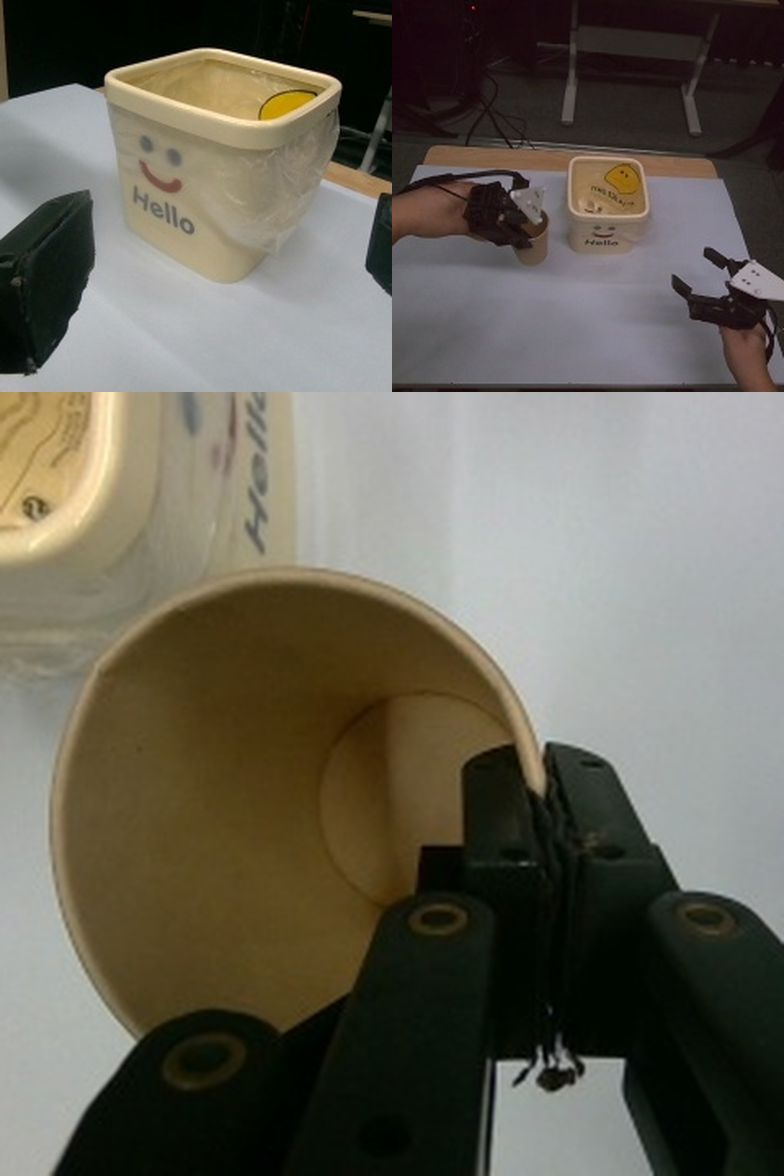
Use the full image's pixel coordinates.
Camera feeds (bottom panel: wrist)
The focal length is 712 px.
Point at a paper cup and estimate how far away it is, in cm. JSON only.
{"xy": [247, 834], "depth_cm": 17.0}
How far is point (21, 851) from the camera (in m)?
0.321
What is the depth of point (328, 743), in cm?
19.1
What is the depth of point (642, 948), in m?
0.076
